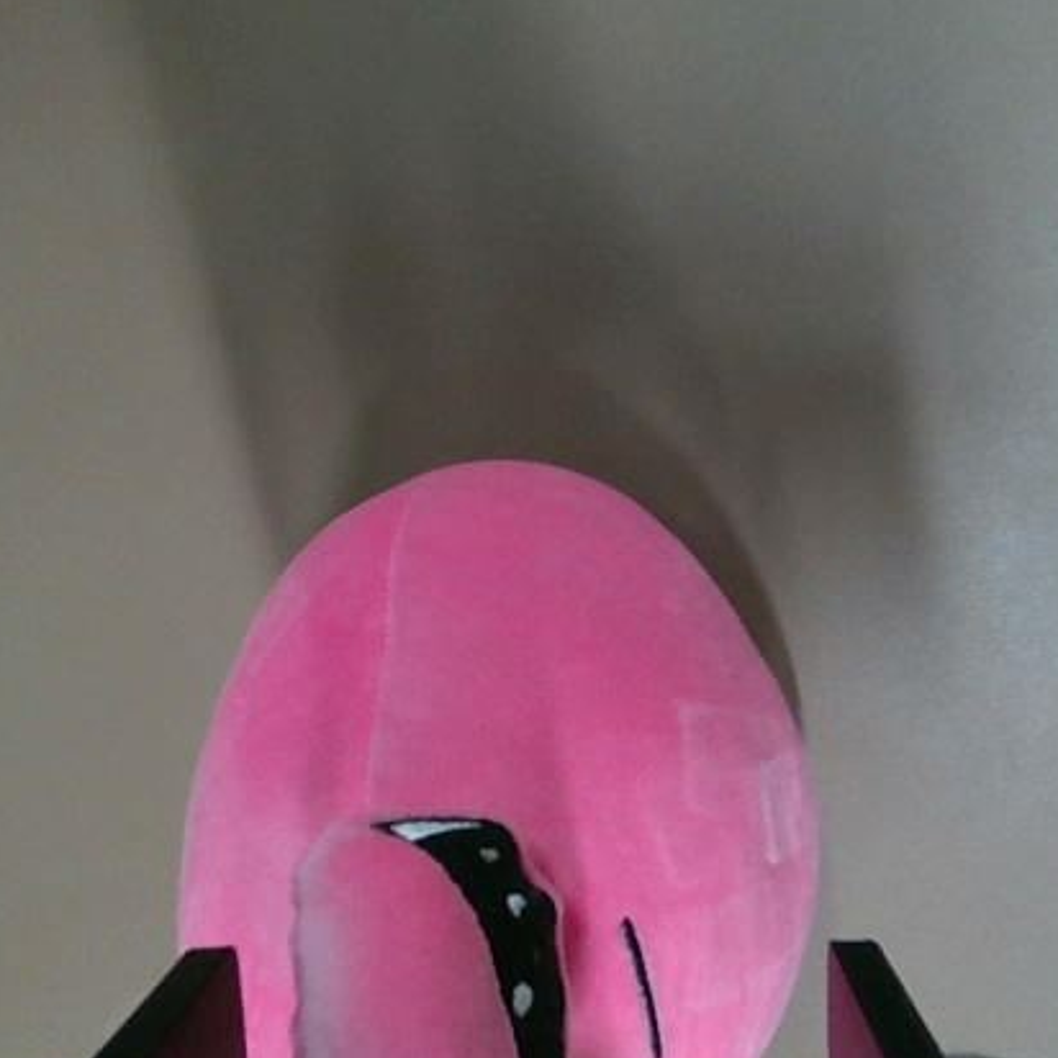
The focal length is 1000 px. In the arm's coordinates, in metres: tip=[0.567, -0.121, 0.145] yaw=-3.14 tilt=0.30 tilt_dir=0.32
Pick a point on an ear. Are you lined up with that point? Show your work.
Ear: at (404, 1007)
Spot straight below the gripper: (536, 961)
Offset right in the image: about -0.006 m
Offset up in the image: about 0.013 m (as if seen from straight overhead; perspective puts the point's pixel below the landing spot)
Image right, in the arm's axes = (cos(yaw), sin(yaw)) = (cos(-3.14), sin(-3.14)) = (-1.000, -0.002)
Image up, in the arm's axes = (-sin(yaw), cos(yaw)) = (0.002, -1.000)
Move = offset right * image right + offset up * image up = -0.006 * (-1.000, -0.002) + 0.013 * (0.002, -1.000) = (0.006, -0.013) m
Goal = tip + move = (0.567, -0.121) + (0.006, -0.013) = (0.573, -0.134) m
Length of the move = sqrt(0.006^2 + (-0.013)^2) = 0.014 m
Lined up (within 0.02 m)? 0.014 < 0.02, so yes
